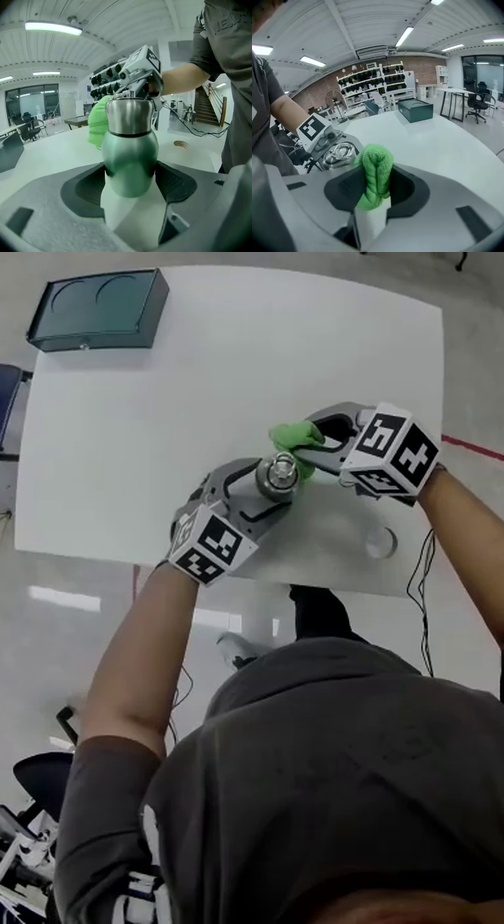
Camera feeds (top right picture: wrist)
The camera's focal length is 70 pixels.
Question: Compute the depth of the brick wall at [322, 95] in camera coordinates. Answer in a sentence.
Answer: The brick wall at [322, 95] appears at a camera distance of 3592 millimeters.

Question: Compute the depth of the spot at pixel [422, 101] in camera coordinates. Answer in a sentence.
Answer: The spot at pixel [422, 101] appears at a camera distance of 426 millimeters.

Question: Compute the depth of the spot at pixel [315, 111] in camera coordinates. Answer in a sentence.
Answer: The spot at pixel [315, 111] appears at a camera distance of 3201 millimeters.

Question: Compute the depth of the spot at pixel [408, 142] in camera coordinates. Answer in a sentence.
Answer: The spot at pixel [408, 142] appears at a camera distance of 266 millimeters.

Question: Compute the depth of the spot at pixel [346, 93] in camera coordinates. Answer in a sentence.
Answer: The spot at pixel [346, 93] appears at a camera distance of 3206 millimeters.

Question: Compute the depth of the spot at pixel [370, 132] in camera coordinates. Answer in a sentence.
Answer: The spot at pixel [370, 132] appears at a camera distance of 399 millimeters.

